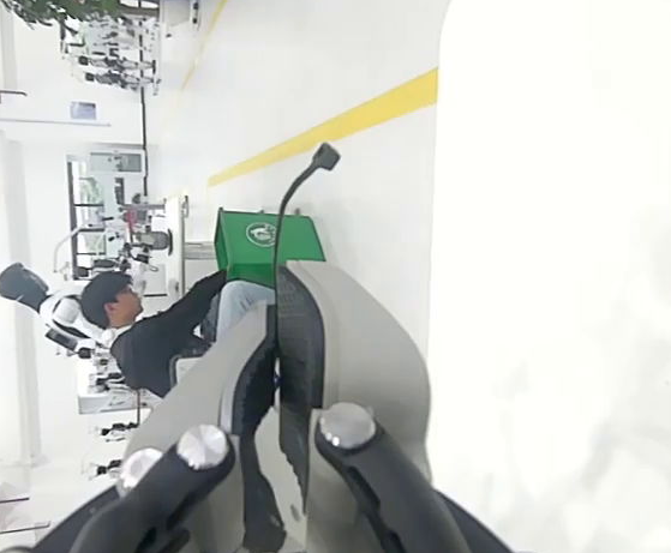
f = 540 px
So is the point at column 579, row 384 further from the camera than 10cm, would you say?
Yes
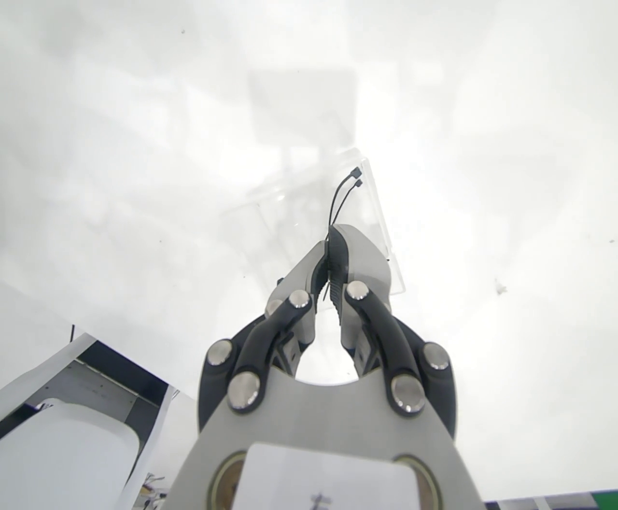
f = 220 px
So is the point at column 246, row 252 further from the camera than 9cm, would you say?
Yes
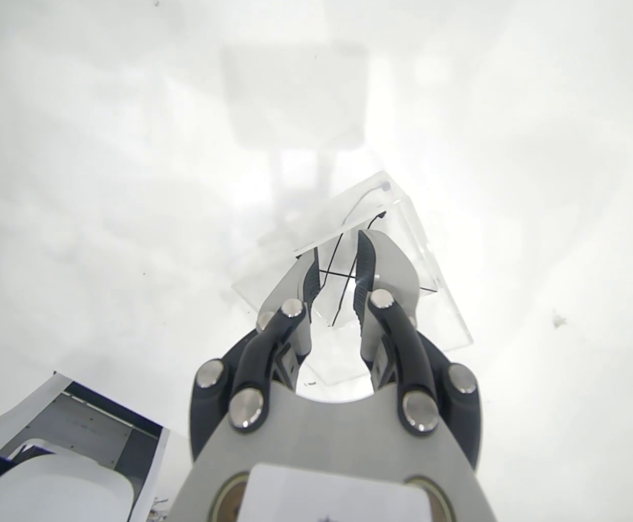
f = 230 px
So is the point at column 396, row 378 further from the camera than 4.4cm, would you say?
Yes
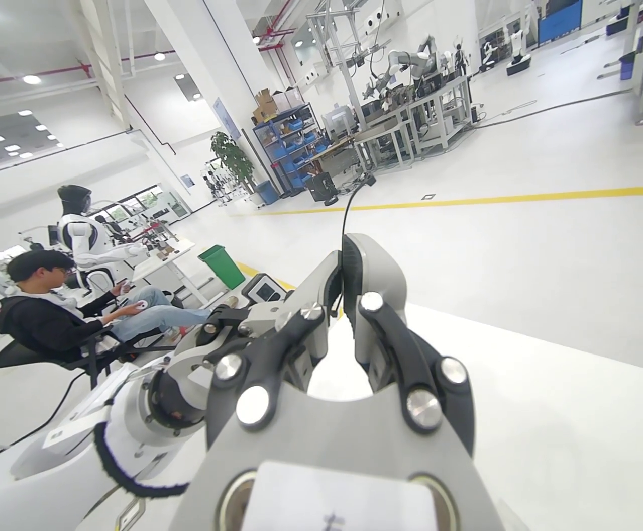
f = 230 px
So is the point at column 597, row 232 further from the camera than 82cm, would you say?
Yes
